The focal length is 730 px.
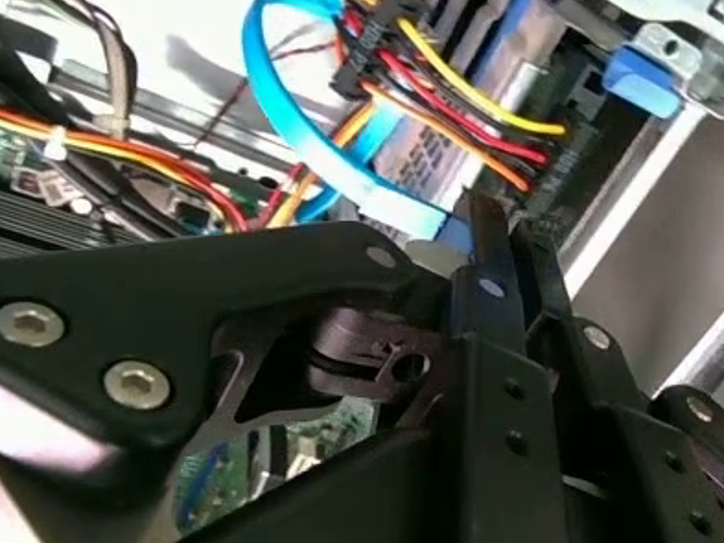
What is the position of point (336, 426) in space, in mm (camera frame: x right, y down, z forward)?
(-13, 84, 396)

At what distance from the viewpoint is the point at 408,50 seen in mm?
155

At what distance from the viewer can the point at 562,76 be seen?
16.4 centimetres

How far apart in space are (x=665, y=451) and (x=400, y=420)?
3.7 centimetres

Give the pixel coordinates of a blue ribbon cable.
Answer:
[284,113]

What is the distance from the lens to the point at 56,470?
70 millimetres

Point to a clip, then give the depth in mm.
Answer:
(642, 74), 151 mm

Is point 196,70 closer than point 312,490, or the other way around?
point 312,490

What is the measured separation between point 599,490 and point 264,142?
0.843 ft

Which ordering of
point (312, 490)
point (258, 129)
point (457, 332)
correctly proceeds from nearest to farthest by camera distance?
1. point (312, 490)
2. point (457, 332)
3. point (258, 129)

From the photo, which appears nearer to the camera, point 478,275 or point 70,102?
point 478,275

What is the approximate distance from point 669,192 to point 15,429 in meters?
0.23

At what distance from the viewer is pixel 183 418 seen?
0.235 feet

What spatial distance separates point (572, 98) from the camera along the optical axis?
0.530 feet

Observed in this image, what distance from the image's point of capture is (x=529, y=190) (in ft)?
0.53

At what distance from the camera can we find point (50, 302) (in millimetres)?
78

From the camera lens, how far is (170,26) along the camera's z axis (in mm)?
294

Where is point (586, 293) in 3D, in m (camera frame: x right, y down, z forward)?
(0.090, 0.009, 0.283)
